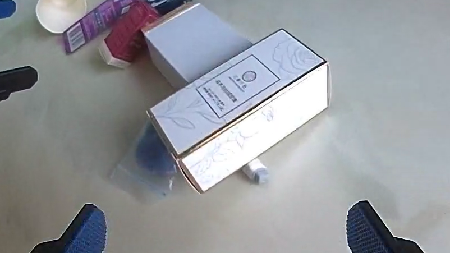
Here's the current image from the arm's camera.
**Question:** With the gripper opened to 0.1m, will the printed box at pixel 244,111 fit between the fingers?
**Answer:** yes

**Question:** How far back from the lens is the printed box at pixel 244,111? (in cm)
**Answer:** approx. 19.9cm

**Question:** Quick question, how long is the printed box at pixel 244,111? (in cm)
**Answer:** approx. 11.0cm

